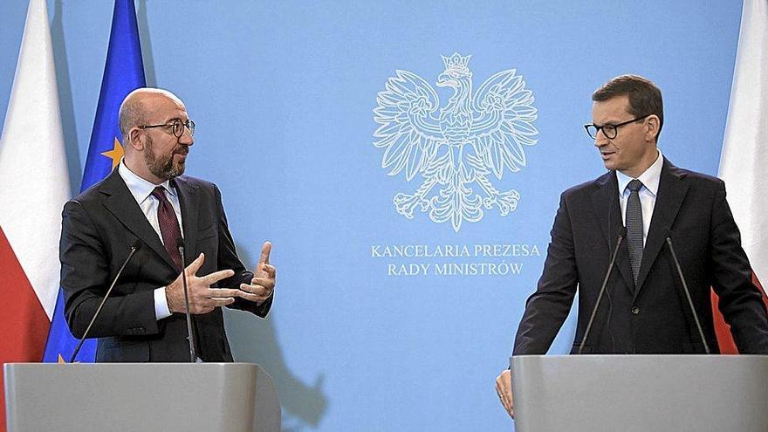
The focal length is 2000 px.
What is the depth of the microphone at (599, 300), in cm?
548.8
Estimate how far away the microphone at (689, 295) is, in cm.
528.1
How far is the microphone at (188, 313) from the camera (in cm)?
548.2
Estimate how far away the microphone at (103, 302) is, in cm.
547.3
